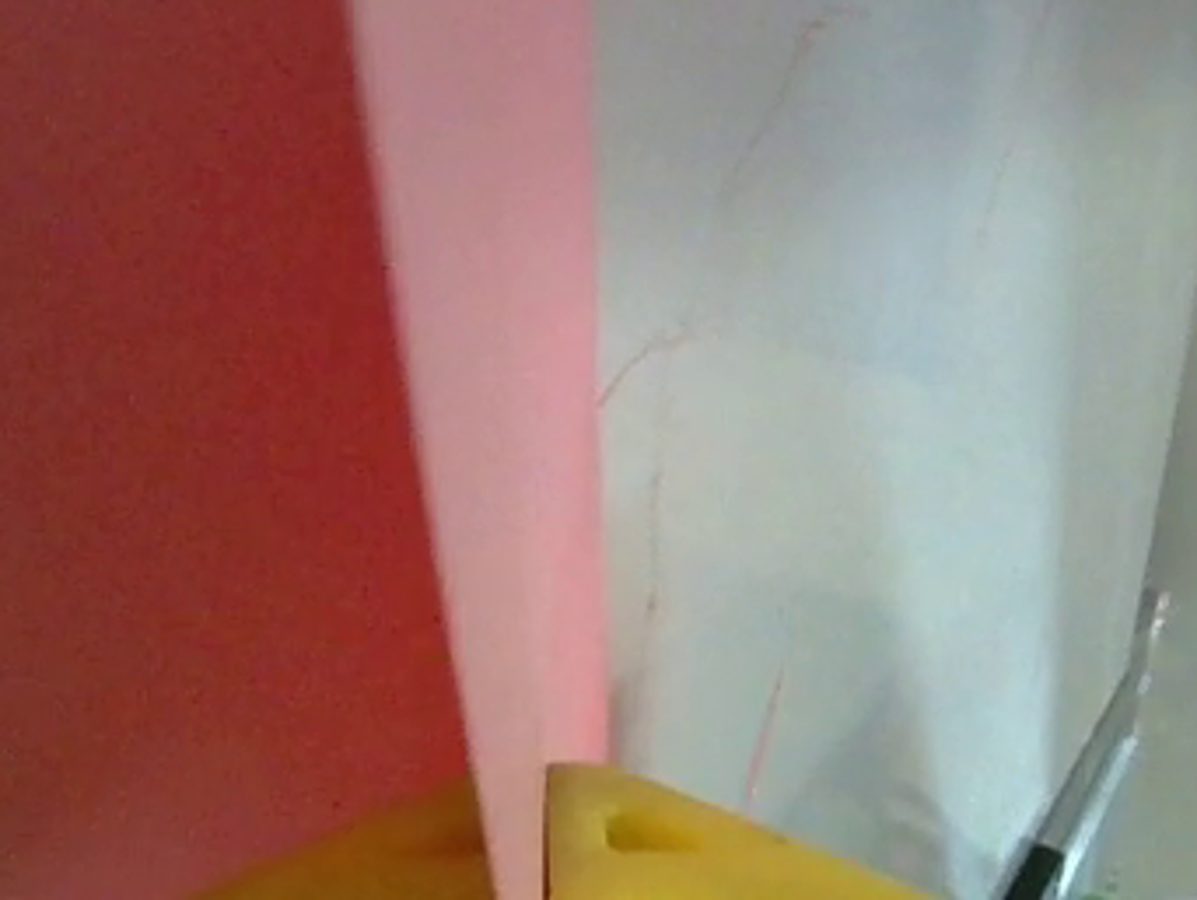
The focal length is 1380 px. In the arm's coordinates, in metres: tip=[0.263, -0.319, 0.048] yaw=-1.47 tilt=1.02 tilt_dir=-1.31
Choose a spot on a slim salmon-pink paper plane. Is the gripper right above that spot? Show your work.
Slim salmon-pink paper plane: at (5, 457)
Spot straight below the gripper: (242, 715)
Offset right in the picture ~ -0.017 m
Offset up in the picture ~ 0.029 m
Picture right, in the arm's axes = (cos(yaw), sin(yaw)) = (cos(-1.47), sin(-1.47)) = (0.101, -0.995)
Picture up, in the arm's axes = (-sin(yaw), cos(yaw)) = (0.995, 0.101)
Move = offset right * picture right + offset up * picture up = -0.017 * (0.101, -0.995) + 0.029 * (0.995, 0.101) = (0.027, 0.020) m
Target = tip + move = (0.263, -0.319) + (0.027, 0.020) = (0.290, -0.299) m
Distance to move = sqrt(0.027**2 + 0.020**2) = 0.034 m
Lined up (within 0.02 m)? 0.034 >= 0.02, so no
